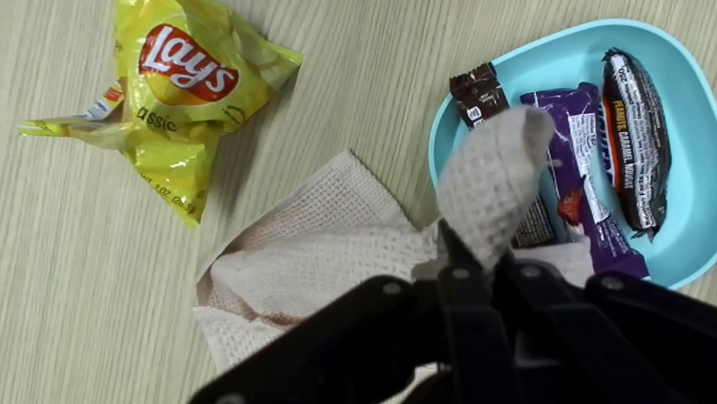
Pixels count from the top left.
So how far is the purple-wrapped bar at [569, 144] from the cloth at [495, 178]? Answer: Roughly 20.2 centimetres
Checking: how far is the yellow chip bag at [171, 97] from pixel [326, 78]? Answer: Roughly 11.2 centimetres
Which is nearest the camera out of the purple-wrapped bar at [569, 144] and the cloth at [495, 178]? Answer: The cloth
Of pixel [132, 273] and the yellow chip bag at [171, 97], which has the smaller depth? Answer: The yellow chip bag at [171, 97]
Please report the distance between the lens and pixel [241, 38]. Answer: Roughly 34.3 centimetres
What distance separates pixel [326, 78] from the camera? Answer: Roughly 36.8 centimetres
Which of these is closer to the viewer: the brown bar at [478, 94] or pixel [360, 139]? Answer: The brown bar at [478, 94]
